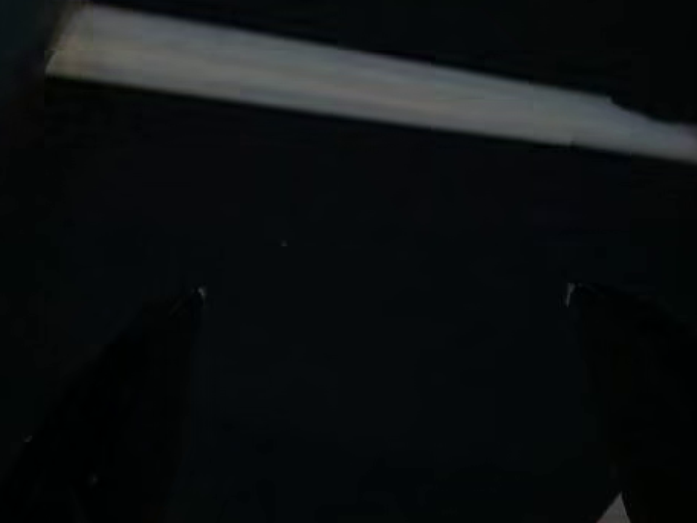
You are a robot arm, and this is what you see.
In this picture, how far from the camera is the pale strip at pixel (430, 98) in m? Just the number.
0.323
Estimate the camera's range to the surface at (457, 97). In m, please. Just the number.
0.327
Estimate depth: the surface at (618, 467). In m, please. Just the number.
0.096
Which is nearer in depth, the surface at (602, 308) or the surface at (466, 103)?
surface at (602, 308)
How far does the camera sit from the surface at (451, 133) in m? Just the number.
0.341
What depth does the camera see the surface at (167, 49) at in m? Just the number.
0.271
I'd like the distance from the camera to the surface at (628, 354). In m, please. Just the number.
0.094
